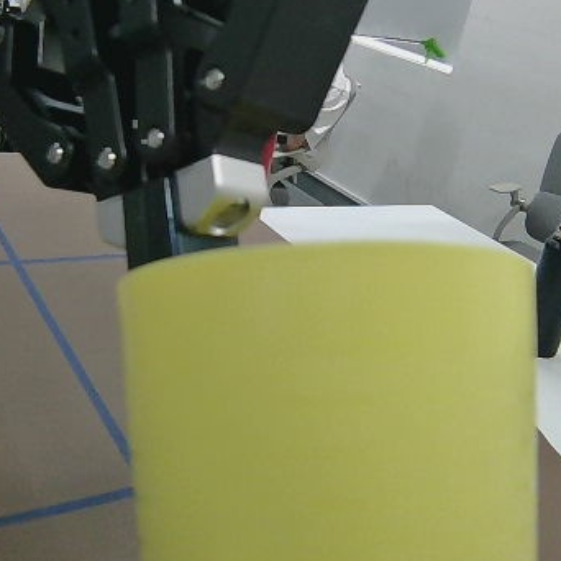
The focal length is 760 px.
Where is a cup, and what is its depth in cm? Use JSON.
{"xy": [328, 419], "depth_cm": 10.7}
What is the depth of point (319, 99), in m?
0.173
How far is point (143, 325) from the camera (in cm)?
12.2
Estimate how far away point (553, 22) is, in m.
2.978
